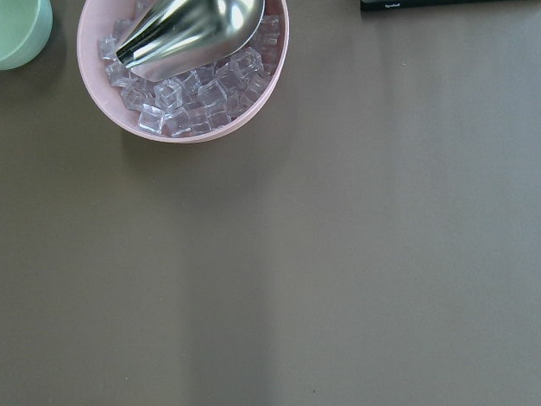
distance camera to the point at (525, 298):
40 cm
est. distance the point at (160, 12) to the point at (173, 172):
17 cm
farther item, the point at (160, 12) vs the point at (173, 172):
the point at (173, 172)
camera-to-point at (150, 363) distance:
44 cm
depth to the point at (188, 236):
44 cm
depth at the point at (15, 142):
48 cm
